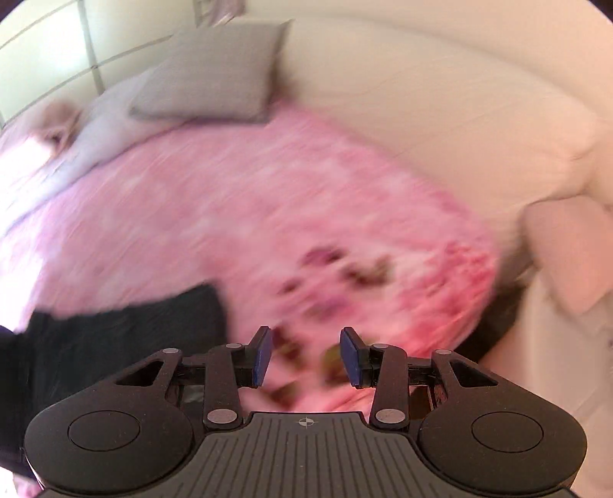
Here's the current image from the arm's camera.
Which is closer to the camera if you compare the spot at (237, 266) and the spot at (261, 214)? Answer: the spot at (237, 266)
Which is closer to the camera if you compare the spot at (302, 377) and the spot at (338, 307)? Answer: the spot at (302, 377)
Which is closer to the camera if you compare the spot at (240, 354) and the spot at (86, 196)? Answer: the spot at (240, 354)
Could you estimate how far the spot at (228, 100) is from the camera? Answer: 24.8 inches
Estimate how far the spot at (338, 307) lies from the spot at (302, 377) in the physical scene. Answer: 3.6 inches
